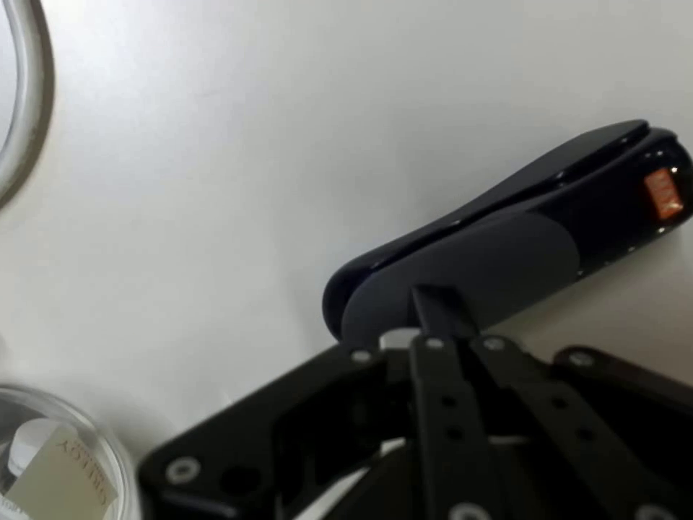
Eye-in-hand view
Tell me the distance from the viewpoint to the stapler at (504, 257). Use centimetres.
It's about 16.5 cm away.
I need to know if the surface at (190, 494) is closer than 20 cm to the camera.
yes
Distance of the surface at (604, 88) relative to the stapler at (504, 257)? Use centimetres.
Estimated: 8.7 cm.
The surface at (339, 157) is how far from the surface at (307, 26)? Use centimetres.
Close to 4.7 cm.
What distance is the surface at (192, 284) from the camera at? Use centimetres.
The surface at (192, 284) sits about 20.7 cm away.
